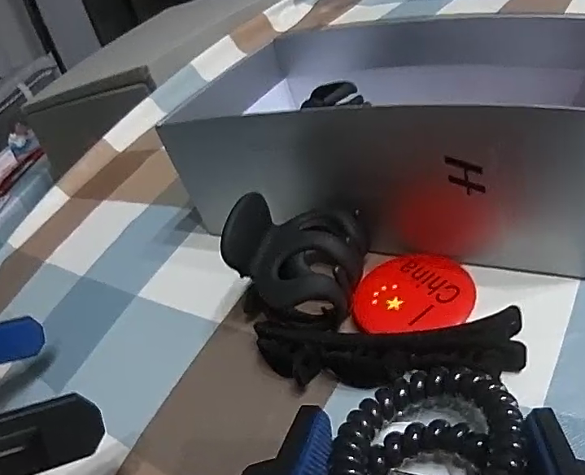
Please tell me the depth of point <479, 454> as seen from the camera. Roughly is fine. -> 11 centimeters.
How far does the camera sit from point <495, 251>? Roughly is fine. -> 16 centimeters.
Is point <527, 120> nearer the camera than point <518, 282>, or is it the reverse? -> Point <527, 120>.
